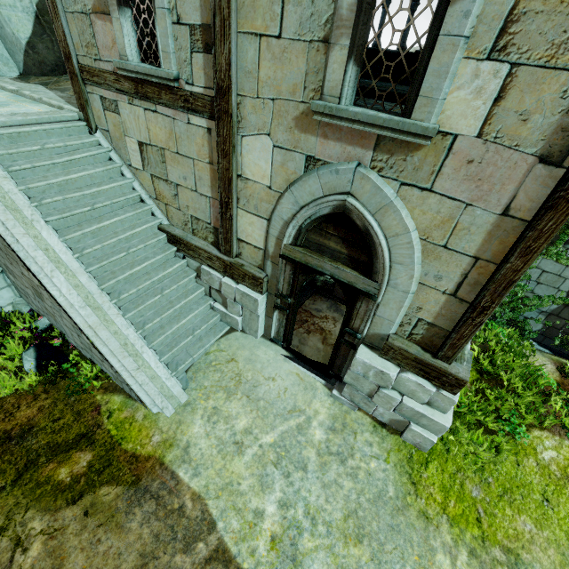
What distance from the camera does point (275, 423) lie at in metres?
5.28

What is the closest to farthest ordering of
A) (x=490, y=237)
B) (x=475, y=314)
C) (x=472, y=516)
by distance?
(x=490, y=237), (x=475, y=314), (x=472, y=516)

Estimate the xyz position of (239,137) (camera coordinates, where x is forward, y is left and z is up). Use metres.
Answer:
(4.42, 0.70, 2.29)

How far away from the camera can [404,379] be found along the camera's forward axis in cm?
459

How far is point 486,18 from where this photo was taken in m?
2.48

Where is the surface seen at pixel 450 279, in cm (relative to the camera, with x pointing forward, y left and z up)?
(376, -219, 6)

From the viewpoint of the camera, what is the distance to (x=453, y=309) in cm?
394

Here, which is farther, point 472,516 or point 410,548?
point 472,516

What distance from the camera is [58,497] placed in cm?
414

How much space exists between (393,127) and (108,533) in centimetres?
635

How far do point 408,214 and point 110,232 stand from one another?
18.6 ft

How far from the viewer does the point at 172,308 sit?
5992 mm

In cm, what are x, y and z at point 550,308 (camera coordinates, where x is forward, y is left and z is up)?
(701, -656, -58)

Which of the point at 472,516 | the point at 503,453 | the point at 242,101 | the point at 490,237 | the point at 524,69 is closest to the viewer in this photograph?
the point at 524,69

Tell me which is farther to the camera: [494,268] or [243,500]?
[243,500]

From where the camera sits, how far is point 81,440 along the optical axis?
187 inches

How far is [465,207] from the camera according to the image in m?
3.26

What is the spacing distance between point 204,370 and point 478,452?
5.34 meters

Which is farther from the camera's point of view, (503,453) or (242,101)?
(503,453)

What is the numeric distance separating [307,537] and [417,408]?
250 centimetres

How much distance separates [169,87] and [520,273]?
566 centimetres

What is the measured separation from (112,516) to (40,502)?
1.07 meters

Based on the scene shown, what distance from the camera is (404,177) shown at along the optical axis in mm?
3451
